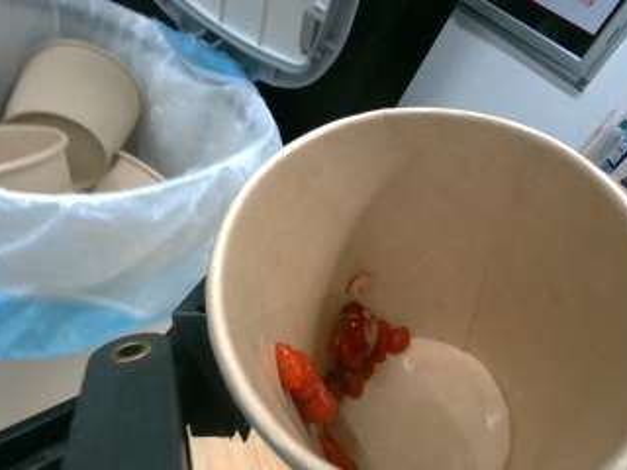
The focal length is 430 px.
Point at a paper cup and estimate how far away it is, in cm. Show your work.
Location: (77, 93)
Endpoints: (29, 59), (119, 146)
Size in pixels = √((119 - 29)² + (146 - 59)²) = 125 px
Physical size ≈ 7.6 cm
Depth = focal length × physical size / size in pixels = 430 × 7.6 / 125 = 26.1 cm
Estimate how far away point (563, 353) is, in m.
0.096
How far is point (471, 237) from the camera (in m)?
0.124
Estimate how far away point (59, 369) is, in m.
0.252
